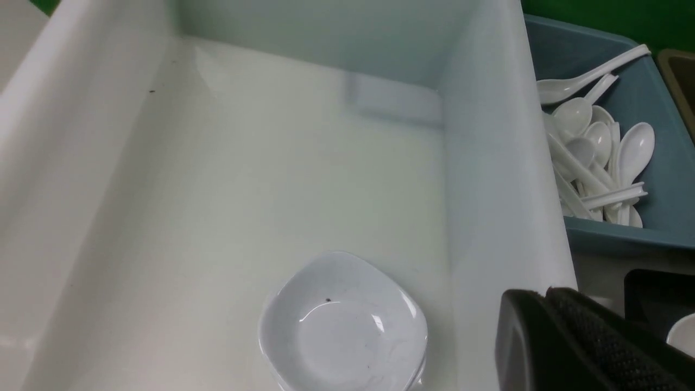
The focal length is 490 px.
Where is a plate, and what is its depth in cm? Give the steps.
Position in the image: (343, 325)
Edge pixels: (260, 321), (425, 321)
Span in pixels = 425 - 260 = 165 px
Actual span ≈ 14.1 cm
Distance = focal length · actual span / span in pixels = 490 · 14.1 / 165 = 41.9 cm
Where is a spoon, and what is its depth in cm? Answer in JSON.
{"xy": [556, 90], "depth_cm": 63.5}
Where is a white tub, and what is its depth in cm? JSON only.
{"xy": [198, 167], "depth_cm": 48.6}
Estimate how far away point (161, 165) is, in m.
0.478
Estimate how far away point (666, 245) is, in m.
0.456
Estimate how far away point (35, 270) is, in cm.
35.4
